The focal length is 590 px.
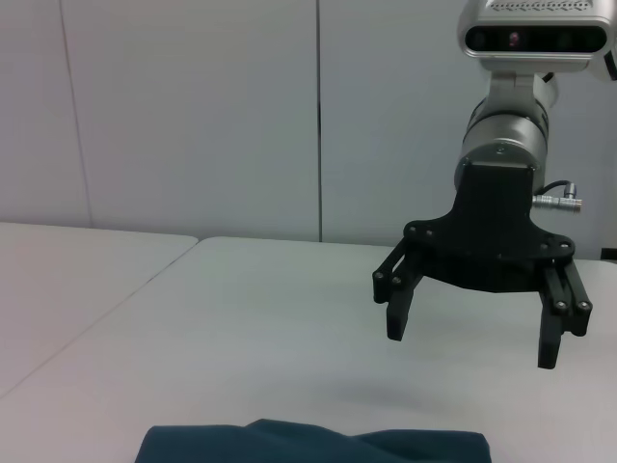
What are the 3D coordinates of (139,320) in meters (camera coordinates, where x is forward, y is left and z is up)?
(0.646, 0.178, -0.094)

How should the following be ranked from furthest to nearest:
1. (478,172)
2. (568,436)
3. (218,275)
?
(218,275)
(568,436)
(478,172)

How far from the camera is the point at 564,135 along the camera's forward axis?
768mm

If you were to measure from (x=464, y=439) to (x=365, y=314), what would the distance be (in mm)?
248

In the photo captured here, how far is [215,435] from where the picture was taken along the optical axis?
1.276 feet

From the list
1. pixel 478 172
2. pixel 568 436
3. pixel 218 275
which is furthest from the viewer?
pixel 218 275

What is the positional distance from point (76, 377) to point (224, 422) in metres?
0.159

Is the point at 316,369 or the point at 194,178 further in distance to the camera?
the point at 194,178

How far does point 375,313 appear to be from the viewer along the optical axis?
0.648m

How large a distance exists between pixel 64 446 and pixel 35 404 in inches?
2.81

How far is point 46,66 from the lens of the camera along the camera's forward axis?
0.923 m

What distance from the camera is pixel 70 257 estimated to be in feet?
2.768

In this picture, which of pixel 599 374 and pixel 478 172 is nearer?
pixel 478 172

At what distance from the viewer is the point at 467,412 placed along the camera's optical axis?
1.558 feet

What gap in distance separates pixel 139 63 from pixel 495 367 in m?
0.668

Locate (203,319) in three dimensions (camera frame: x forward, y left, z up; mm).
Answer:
(642, 107, -92)

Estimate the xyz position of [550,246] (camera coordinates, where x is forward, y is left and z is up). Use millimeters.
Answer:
(342, -144, -6)

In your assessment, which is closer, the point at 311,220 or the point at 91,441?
the point at 91,441

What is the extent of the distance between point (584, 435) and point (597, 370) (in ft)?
0.334

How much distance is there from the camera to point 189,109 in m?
0.894

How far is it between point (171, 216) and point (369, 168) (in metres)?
0.333

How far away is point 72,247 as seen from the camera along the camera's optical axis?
88.5 cm

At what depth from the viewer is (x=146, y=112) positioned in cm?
91.1
